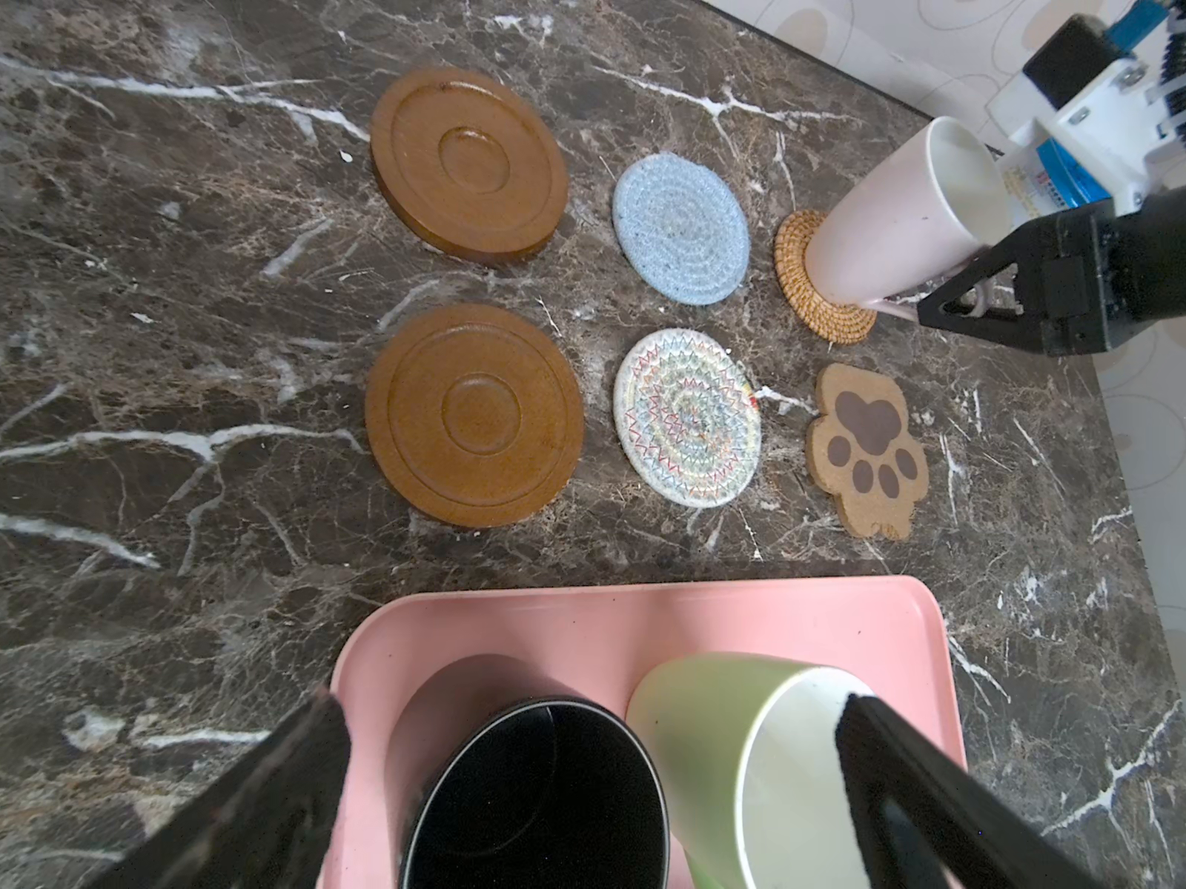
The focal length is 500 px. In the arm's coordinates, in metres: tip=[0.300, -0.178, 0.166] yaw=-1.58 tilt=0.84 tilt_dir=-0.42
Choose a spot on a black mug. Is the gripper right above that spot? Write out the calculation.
Black mug: pixel (536, 807)
Spot straight below the gripper: (459, 653)
Offset right in the picture ≈ 0.038 m
Offset up in the picture ≈ -0.062 m
Picture right, in the arm's axes = (cos(yaw), sin(yaw)) = (cos(-1.58), sin(-1.58)) = (-0.009, -1.000)
Picture up, in the arm's axes = (-sin(yaw), cos(yaw)) = (1.000, -0.009)
Move = offset right * picture right + offset up * picture up = 0.038 * (-0.009, -1.000) + (-0.062) * (1.000, -0.009) = (-0.062, -0.037) m
Target = tip + move = (0.300, -0.178) + (-0.062, -0.037) = (0.238, -0.215) m
Length of the move = sqrt((-0.062)^2 + (-0.037)^2) = 0.072 m
Lined up (within 0.02 m)? 0.072 >= 0.02, so no
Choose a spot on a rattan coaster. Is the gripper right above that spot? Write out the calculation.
Rattan coaster: pixel (805, 307)
Spot straight below the gripper: (459, 653)
Offset right in the picture ≈ 0.236 m
Offset up in the picture ≈ 0.216 m
Picture right, in the arm's axes = (cos(yaw), sin(yaw)) = (cos(-1.58), sin(-1.58)) = (-0.009, -1.000)
Picture up, in the arm's axes = (-sin(yaw), cos(yaw)) = (1.000, -0.009)
Move = offset right * picture right + offset up * picture up = 0.236 * (-0.009, -1.000) + 0.216 * (1.000, -0.009) = (0.214, -0.238) m
Target = tip + move = (0.300, -0.178) + (0.214, -0.238) = (0.514, -0.416) m
Length of the move = sqrt(0.214^2 + (-0.238)^2) = 0.320 m
Lined up (within 0.02 m)? 0.320 >= 0.02, so no
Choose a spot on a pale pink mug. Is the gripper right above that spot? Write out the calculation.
Pale pink mug: pixel (889, 231)
Spot straight below the gripper: (459, 653)
Offset right in the picture ≈ 0.231 m
Offset up in the picture ≈ 0.225 m
Picture right, in the arm's axes = (cos(yaw), sin(yaw)) = (cos(-1.58), sin(-1.58)) = (-0.009, -1.000)
Picture up, in the arm's axes = (-sin(yaw), cos(yaw)) = (1.000, -0.009)
Move = offset right * picture right + offset up * picture up = 0.231 * (-0.009, -1.000) + 0.225 * (1.000, -0.009) = (0.223, -0.233) m
Target = tip + move = (0.300, -0.178) + (0.223, -0.233) = (0.523, -0.411) m
Length of the move = sqrt(0.223^2 + (-0.233)^2) = 0.323 m
Lined up (within 0.02 m)? 0.323 >= 0.02, so no
